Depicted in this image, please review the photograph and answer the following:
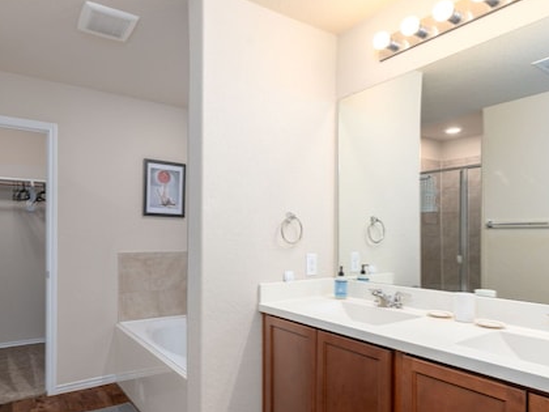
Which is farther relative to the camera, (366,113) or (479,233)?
(366,113)

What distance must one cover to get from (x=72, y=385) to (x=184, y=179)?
2000 millimetres

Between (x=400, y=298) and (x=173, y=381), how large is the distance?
4.28 feet

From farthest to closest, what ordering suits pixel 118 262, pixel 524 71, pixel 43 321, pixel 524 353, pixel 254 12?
pixel 43 321, pixel 118 262, pixel 254 12, pixel 524 71, pixel 524 353

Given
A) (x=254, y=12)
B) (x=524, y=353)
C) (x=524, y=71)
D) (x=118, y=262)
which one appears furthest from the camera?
(x=118, y=262)

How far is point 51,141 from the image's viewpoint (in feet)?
9.18

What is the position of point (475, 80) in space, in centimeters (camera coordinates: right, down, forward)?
(88, -55, 186)

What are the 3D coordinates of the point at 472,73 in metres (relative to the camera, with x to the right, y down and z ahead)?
(0.87, -0.58, 1.87)

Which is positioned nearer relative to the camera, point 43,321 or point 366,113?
point 366,113

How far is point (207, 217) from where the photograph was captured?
1787 mm

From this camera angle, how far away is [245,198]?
6.34 ft

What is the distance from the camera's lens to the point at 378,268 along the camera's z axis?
2.17 metres

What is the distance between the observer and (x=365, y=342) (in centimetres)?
146

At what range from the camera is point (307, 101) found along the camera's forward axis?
2.25 m

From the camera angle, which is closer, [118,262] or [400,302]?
[400,302]

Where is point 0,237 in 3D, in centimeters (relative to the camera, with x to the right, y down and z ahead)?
(-300, 34, 376)

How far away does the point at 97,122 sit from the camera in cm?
304

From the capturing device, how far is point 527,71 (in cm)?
172

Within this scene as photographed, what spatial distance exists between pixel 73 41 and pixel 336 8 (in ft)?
5.15

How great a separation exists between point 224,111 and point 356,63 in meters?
0.90

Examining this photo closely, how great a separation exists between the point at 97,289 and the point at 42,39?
1.85 meters

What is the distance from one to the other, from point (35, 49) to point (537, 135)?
109 inches

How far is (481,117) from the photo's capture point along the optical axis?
72.1 inches
